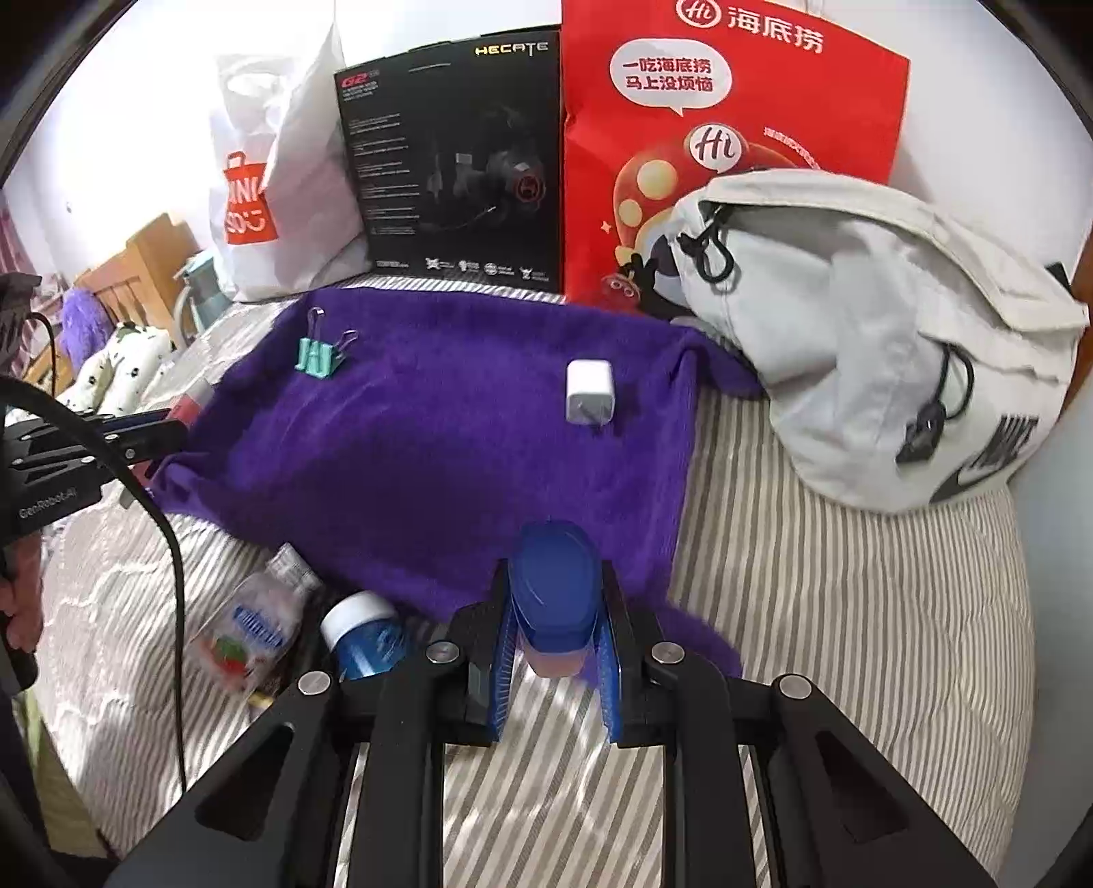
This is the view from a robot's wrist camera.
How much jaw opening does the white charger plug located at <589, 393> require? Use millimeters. Around 27 mm
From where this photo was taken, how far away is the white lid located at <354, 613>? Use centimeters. Around 15.6 cm
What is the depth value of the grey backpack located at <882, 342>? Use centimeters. Around 13.9 cm
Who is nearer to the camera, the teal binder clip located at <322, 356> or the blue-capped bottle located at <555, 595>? The blue-capped bottle
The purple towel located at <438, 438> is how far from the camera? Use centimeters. Around 24.9 cm
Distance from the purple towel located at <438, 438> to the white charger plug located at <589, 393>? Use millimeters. Around 95 mm
